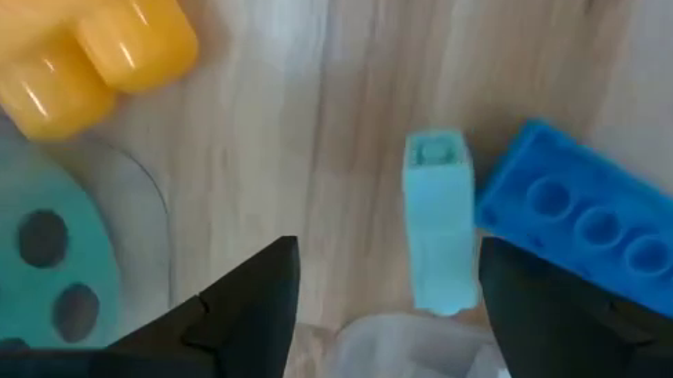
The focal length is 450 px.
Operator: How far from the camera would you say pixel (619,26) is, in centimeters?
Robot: 11.0
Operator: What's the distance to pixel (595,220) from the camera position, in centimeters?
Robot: 11.9
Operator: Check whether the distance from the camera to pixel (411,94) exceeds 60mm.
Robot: Yes.
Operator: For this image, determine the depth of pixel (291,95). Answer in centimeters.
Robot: 13.2
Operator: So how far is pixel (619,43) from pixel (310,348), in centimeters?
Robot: 14.0
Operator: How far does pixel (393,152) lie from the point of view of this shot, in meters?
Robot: 0.133
